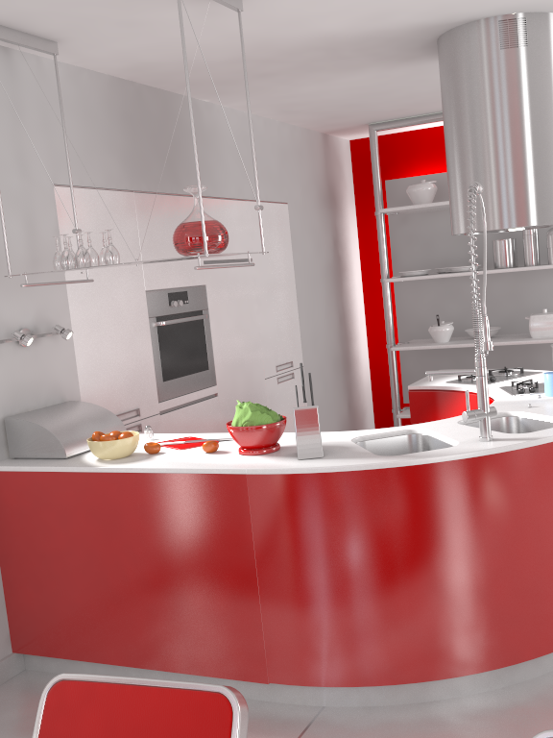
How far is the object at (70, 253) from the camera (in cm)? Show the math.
Endpoints: (66, 235), (72, 269)
Real span ≈ 14.5 cm
Span in pixels = √((72 − 66)² + (269 − 235)²) = 35 px
Focal length ≈ 850 px
Distance from the camera = focal length × real span ÷ span in pixels = 850 × 14.5 ÷ 35 = 352.1 cm
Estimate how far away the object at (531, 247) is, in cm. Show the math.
Endpoints: (530, 228), (532, 266)
Real span ≈ 27.0 cm
Span in pixels = √((532 − 530)² + (266 − 228)²) = 38 px
Distance from the camera = focal length × real span ÷ span in pixels = 850 × 27.0 ÷ 38 = 603.9 cm
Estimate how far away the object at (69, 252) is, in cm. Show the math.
Endpoints: (65, 234), (69, 270)
Real span ≈ 14.1 cm
Span in pixels = √((69 − 65)² + (270 − 234)²) = 36 px
Distance from the camera = focal length × real span ÷ span in pixels = 850 × 14.1 ÷ 36 = 332.9 cm
